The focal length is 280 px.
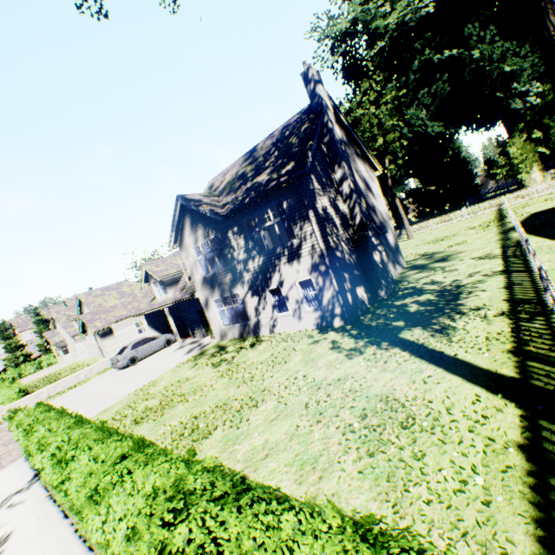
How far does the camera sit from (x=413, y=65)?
89.7ft

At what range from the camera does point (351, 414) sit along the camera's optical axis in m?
6.39

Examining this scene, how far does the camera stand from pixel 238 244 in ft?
49.4

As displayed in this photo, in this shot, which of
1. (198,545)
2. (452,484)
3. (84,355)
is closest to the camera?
(198,545)

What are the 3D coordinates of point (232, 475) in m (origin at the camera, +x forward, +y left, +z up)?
(3.35, 0.54, -2.39)

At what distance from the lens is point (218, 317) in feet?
59.2

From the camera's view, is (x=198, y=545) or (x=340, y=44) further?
(x=340, y=44)

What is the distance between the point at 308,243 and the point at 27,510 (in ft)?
40.0

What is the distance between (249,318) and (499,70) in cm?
3426

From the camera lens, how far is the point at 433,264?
57.2 feet

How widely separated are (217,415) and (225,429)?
104cm

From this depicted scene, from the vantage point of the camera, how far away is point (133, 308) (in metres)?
31.9

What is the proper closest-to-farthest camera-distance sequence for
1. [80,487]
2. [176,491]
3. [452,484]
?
1. [176,491]
2. [452,484]
3. [80,487]

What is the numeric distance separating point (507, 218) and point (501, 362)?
921 inches

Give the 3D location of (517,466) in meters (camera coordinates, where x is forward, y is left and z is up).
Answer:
(3.97, -3.43, -2.71)

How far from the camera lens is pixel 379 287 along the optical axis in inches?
565

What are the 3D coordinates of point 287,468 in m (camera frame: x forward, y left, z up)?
(5.52, -0.20, -3.80)

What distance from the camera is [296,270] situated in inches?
524

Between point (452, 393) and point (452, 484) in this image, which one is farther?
point (452, 393)

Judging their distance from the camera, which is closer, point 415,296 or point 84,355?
point 415,296

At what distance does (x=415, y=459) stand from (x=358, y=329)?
261 inches

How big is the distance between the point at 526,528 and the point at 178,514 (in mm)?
4100

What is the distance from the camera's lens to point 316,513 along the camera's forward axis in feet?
8.64
